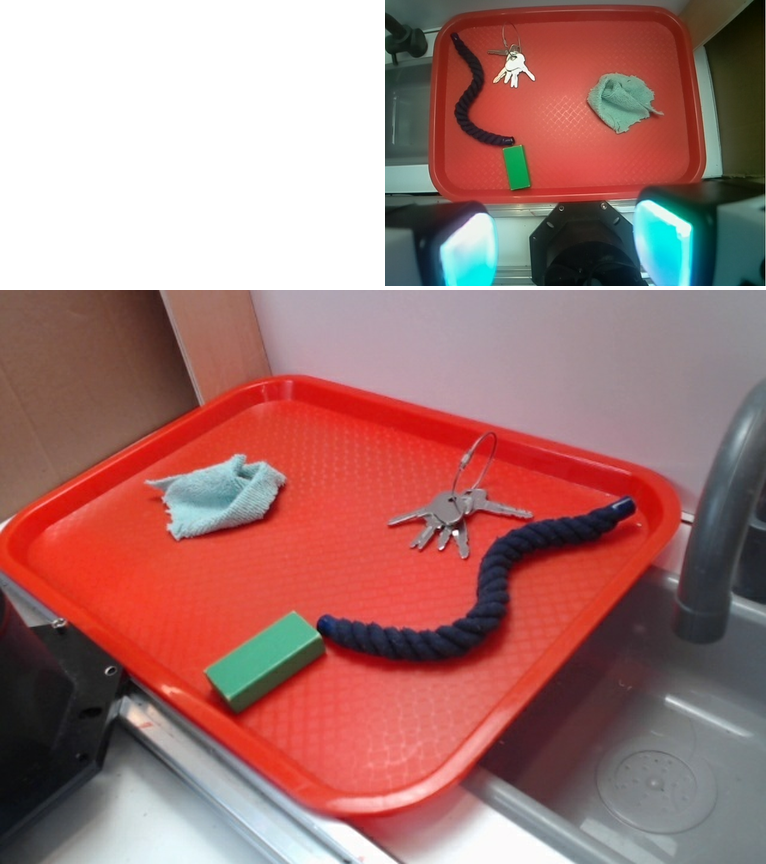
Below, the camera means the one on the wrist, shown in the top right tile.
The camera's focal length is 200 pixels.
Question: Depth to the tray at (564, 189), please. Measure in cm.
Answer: 29.4 cm.

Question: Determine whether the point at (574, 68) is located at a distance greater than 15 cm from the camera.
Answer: Yes.

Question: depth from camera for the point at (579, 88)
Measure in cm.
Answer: 31.1 cm.

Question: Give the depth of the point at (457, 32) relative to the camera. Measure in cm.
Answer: 31.6 cm.

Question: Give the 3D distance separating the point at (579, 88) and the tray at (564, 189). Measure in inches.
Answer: 6.3 in.

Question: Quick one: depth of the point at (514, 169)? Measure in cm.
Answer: 29.1 cm.

